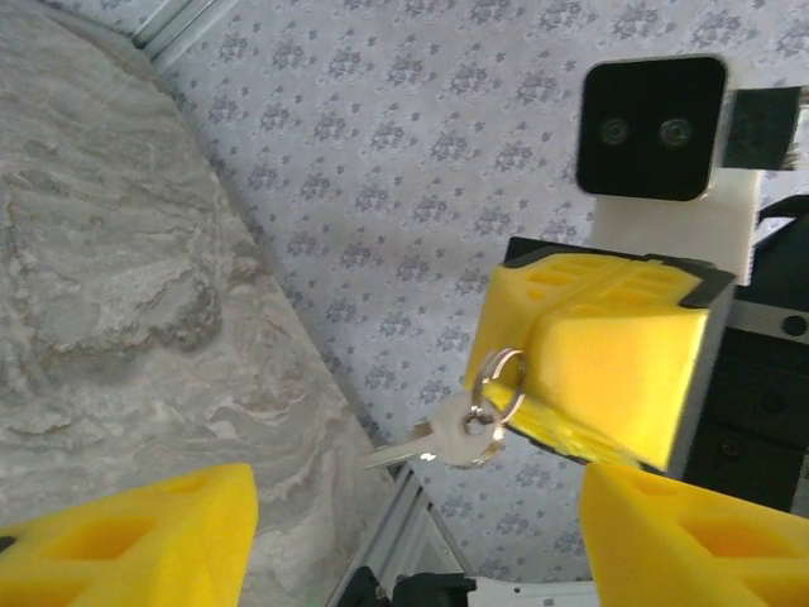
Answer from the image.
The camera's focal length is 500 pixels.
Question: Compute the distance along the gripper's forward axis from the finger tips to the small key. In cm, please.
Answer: 1 cm

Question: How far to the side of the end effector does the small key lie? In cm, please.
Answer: right: 1 cm

